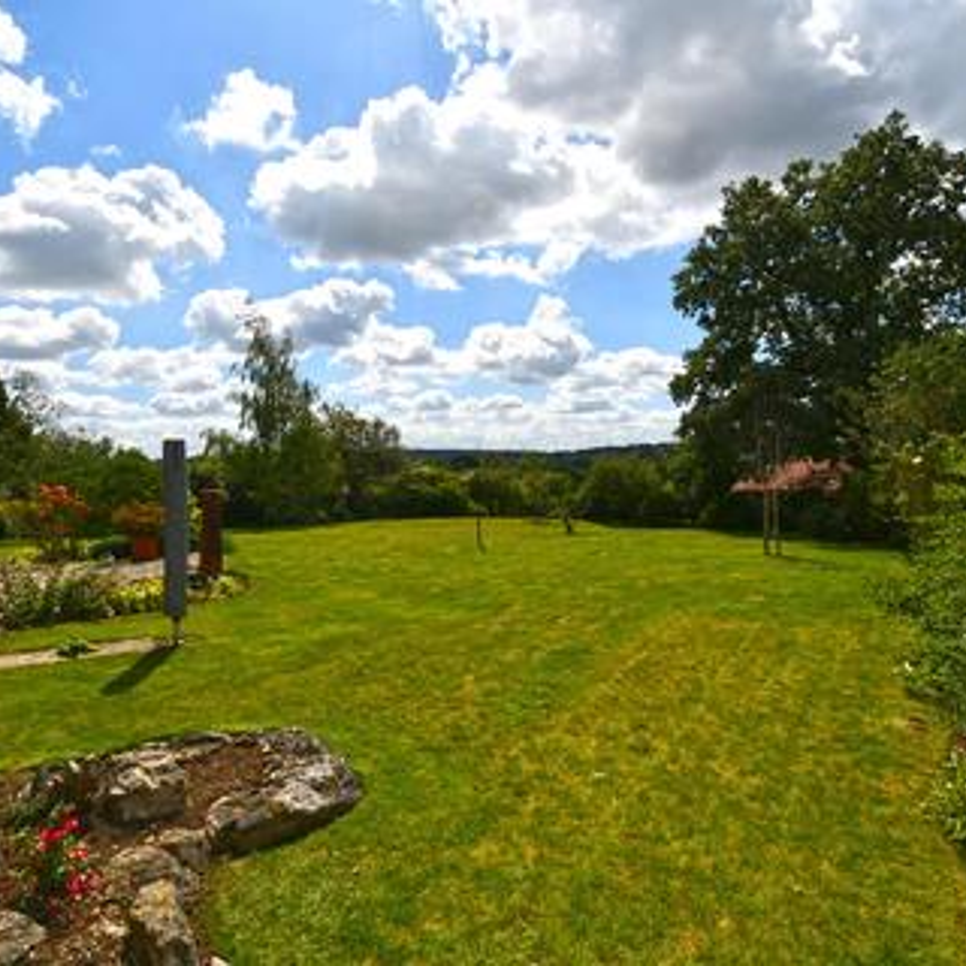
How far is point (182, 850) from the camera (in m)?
3.980
